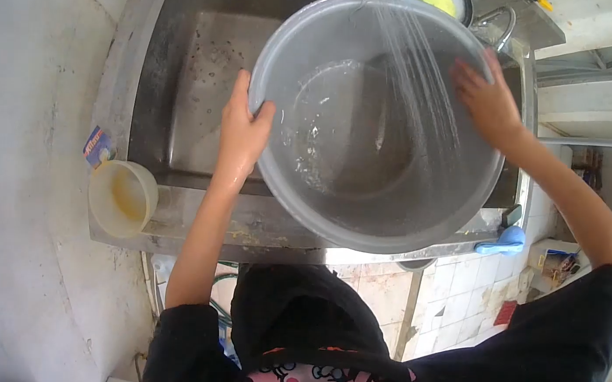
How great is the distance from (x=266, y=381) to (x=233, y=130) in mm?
246

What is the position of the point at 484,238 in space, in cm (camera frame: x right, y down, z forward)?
(49.0, 14.5, 62.6)

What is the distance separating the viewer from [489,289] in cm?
183.3

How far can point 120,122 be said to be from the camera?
0.401 meters

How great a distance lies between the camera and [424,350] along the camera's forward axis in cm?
171.7

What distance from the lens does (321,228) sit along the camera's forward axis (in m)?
0.305

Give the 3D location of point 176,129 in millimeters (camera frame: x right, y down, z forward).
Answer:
(-371, -162, 684)

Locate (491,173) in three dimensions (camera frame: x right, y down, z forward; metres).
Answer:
(0.263, -0.020, 0.319)

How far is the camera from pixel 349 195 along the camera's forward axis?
49.9 cm

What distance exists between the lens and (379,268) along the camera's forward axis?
1525 mm

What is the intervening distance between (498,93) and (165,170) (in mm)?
794

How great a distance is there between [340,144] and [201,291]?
366 mm

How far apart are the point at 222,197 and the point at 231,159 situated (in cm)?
4.0

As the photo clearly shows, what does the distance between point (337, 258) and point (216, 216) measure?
132.2 cm

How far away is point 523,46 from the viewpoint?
0.589m

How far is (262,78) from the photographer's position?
0.291 m

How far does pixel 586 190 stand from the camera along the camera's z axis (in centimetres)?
18.2
